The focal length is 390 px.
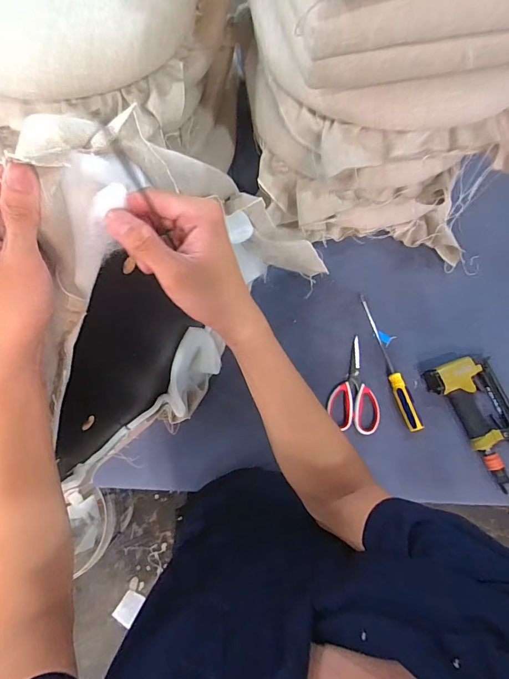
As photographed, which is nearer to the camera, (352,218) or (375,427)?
(375,427)

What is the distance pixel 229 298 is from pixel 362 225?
0.651 m

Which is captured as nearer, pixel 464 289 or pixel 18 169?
pixel 18 169

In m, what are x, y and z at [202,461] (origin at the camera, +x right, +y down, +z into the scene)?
(-0.100, 0.234, 0.756)

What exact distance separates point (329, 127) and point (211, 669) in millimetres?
651

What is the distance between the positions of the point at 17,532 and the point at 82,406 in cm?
26.7

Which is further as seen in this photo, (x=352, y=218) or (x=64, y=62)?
(x=352, y=218)

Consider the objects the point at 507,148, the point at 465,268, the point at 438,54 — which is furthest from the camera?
the point at 465,268

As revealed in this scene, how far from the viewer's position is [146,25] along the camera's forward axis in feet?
1.820

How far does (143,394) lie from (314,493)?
1.174 feet

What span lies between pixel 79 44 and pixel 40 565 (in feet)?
2.027

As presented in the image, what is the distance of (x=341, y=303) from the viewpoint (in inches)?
32.27

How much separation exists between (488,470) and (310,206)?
1.945 ft

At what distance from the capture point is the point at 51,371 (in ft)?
1.281

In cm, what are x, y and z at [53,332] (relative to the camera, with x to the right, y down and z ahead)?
(-18.5, -0.6, 36.3)

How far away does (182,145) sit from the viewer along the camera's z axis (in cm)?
73.4

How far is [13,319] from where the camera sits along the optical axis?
0.266m

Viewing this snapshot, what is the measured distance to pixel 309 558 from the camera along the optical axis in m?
0.355

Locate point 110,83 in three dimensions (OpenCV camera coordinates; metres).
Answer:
(-0.206, -0.366, 0.565)

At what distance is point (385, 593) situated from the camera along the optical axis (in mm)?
269

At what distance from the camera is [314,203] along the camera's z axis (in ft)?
2.494

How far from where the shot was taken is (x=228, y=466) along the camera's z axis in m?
0.763

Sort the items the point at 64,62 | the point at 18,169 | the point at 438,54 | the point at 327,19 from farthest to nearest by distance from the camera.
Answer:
the point at 64,62 → the point at 438,54 → the point at 327,19 → the point at 18,169
